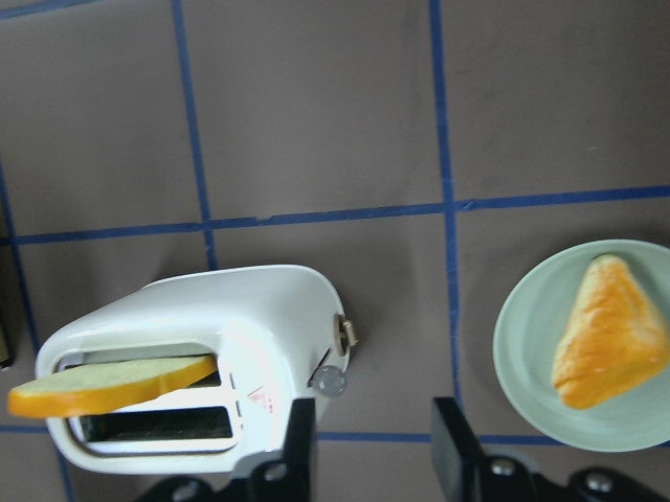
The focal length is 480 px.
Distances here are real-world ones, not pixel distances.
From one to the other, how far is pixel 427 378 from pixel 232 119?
12.70 inches

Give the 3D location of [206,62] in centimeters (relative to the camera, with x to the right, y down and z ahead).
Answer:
(-13.1, -18.1, 47.0)

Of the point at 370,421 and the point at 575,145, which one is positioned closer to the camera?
the point at 575,145

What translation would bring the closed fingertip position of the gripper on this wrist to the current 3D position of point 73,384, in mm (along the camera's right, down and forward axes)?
(-178, 25, 142)

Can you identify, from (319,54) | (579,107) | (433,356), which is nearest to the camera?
(579,107)

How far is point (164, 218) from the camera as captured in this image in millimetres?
510

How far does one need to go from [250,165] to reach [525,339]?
31.3 cm

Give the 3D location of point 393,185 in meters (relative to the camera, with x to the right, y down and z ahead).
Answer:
(0.049, -0.059, 0.459)

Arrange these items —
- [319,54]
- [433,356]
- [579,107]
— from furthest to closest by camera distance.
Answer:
[433,356], [319,54], [579,107]

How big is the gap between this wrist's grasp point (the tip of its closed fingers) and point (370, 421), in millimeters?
372

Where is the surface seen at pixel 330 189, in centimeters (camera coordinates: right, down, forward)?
(-1.1, -5.7, 47.1)

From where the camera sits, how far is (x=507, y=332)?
451mm

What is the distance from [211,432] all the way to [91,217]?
29.3cm

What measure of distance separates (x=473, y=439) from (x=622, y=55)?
401mm

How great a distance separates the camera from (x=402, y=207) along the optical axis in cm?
46.1

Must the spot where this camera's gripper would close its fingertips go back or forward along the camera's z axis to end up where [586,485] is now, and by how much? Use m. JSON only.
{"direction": "back", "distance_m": 0.057}

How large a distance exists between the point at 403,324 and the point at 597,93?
270 millimetres

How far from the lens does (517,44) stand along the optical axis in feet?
1.364

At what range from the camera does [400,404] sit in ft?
1.637

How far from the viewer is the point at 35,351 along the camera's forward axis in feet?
1.895

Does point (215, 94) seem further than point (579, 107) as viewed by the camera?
Yes

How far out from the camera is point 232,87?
0.470m

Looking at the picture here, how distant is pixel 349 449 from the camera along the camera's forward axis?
521mm

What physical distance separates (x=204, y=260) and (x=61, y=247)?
173 millimetres

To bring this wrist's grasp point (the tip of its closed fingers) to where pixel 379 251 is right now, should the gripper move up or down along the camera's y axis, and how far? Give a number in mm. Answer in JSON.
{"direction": "up", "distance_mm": 56}

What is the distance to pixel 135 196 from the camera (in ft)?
1.680

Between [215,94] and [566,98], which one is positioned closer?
[566,98]
